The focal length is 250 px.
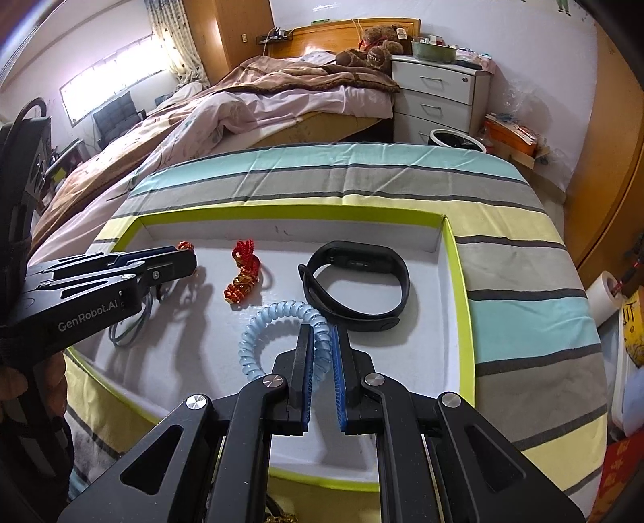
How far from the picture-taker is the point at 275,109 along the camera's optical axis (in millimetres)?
705

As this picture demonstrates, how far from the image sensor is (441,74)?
0.684 m

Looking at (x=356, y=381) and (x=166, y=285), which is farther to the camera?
(x=166, y=285)

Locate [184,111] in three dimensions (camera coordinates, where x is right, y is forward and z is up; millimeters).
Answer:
(-740, 1002, 869)

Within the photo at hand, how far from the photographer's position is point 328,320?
0.135 m

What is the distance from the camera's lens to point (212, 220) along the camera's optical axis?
0.187m

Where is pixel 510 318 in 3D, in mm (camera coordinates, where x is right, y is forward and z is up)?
(123, 123, -31)

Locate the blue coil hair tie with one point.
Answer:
(281,322)

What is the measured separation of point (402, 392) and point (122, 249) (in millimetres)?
254

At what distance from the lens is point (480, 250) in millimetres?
160

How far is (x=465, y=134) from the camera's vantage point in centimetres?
82.4

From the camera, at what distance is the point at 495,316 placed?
12.7 centimetres

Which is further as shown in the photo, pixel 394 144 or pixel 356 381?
pixel 394 144

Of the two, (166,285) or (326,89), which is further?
(326,89)

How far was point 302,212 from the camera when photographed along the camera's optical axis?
0.166 m

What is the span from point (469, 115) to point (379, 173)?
37.28 inches

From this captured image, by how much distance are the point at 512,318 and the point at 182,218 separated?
0.267m

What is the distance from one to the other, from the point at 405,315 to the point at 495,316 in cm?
6.2
